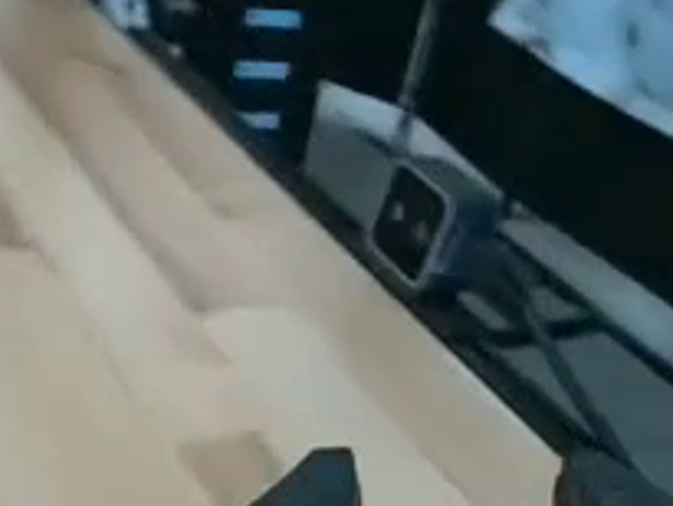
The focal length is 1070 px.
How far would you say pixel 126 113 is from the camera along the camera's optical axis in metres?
0.575

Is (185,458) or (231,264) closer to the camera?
(185,458)

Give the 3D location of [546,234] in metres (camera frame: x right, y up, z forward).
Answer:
(0.535, 0.043, 2.702)

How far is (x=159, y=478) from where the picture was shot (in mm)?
328

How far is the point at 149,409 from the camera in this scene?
357mm

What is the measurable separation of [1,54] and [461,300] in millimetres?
313

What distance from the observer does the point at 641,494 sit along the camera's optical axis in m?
0.089

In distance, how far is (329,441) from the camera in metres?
0.365

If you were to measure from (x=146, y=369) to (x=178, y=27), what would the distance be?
50.6 centimetres

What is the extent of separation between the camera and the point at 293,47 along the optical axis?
0.886 m

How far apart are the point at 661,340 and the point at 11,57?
2012mm

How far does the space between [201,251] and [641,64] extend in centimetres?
203.2

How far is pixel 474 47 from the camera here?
2858 millimetres

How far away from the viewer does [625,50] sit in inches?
92.69

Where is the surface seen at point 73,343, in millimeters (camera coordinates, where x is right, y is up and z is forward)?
(-93, -33, 381)

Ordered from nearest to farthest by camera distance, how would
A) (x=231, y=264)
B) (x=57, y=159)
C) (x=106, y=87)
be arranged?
(x=231, y=264), (x=57, y=159), (x=106, y=87)

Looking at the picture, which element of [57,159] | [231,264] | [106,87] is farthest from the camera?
[106,87]

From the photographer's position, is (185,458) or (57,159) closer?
(185,458)

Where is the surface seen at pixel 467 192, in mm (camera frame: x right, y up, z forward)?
(54, 24, 440)

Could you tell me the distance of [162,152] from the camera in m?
0.539

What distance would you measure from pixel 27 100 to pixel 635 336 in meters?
2.001
